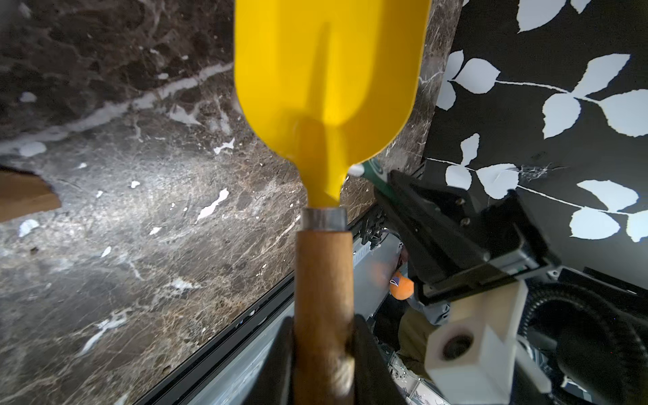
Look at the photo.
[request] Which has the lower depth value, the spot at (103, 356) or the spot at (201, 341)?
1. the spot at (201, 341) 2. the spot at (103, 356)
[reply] 2
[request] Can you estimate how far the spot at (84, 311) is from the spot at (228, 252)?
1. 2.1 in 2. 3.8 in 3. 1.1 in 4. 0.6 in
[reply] 2
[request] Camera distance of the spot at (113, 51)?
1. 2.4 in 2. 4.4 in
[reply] 2
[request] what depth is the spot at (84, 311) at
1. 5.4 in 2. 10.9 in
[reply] 1
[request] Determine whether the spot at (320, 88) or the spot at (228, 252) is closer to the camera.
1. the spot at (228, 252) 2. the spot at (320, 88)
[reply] 2
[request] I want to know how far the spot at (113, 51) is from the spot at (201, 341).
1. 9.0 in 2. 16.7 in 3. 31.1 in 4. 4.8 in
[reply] 1
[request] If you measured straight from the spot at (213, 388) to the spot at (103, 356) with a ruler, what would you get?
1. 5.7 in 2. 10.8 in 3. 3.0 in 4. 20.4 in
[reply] 1
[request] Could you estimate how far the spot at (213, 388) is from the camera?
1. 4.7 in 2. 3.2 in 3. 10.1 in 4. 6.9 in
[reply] 3
